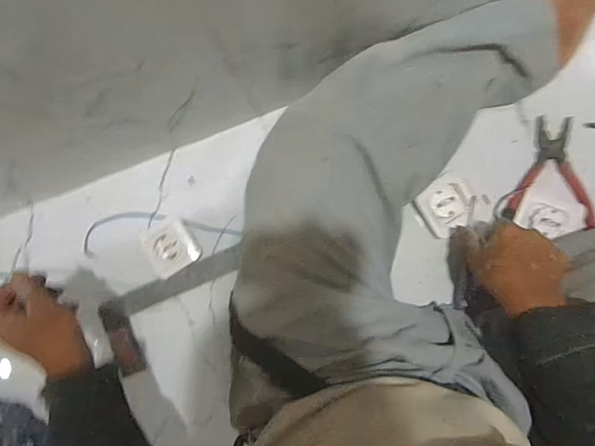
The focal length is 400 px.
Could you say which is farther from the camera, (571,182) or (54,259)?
(54,259)

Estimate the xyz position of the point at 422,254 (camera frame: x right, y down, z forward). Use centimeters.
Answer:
(18.1, 4.8, 59.6)

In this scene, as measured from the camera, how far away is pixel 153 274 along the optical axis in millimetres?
620

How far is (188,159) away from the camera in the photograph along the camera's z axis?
0.647 meters

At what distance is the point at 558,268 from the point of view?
45.9 cm

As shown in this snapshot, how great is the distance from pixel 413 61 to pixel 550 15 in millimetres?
195

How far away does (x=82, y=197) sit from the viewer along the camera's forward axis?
2.143 ft

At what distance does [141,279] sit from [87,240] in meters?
0.122

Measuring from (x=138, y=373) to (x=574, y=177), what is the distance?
0.717 metres

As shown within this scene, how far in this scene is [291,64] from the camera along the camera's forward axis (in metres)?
0.498

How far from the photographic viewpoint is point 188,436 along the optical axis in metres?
0.609

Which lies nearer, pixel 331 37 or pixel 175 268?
pixel 331 37

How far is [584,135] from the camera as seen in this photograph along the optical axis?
0.574 meters

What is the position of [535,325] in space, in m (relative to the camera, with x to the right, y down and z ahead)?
(0.234, 0.102, 0.407)

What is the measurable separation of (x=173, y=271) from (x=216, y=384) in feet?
0.632

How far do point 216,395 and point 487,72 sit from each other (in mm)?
588

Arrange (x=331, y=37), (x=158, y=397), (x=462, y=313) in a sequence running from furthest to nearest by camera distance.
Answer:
(x=158, y=397) → (x=462, y=313) → (x=331, y=37)

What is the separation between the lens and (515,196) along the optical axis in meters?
0.583

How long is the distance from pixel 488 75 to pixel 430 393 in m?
0.370

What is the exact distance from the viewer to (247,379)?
467mm

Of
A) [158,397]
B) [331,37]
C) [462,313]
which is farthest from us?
[158,397]

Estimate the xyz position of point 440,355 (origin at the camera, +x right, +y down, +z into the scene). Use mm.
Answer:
(158, 148, 451)

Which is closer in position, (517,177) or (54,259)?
(517,177)
